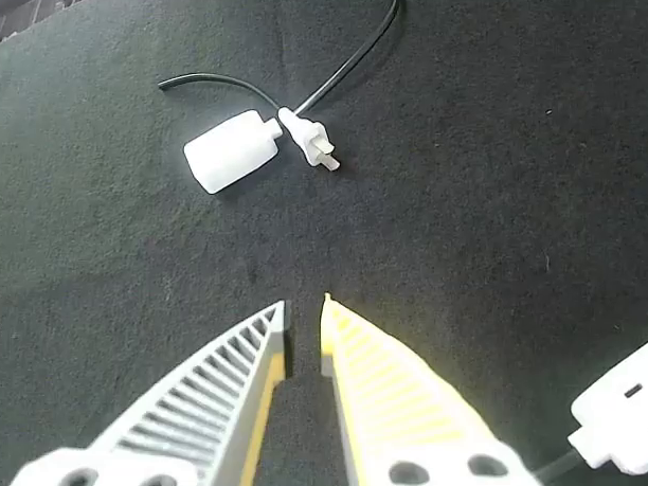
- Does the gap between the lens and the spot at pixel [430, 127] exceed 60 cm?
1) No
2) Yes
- 1) No
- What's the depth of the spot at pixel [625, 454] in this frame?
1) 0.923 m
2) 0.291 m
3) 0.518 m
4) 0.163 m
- 4) 0.163 m
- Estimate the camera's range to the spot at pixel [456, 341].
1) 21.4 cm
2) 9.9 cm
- 1) 21.4 cm
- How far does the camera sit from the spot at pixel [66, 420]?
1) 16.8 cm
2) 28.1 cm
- 2) 28.1 cm
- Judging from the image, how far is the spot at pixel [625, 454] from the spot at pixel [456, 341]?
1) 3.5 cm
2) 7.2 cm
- 2) 7.2 cm
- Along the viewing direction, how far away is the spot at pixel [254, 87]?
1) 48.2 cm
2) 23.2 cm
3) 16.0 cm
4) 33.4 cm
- 4) 33.4 cm
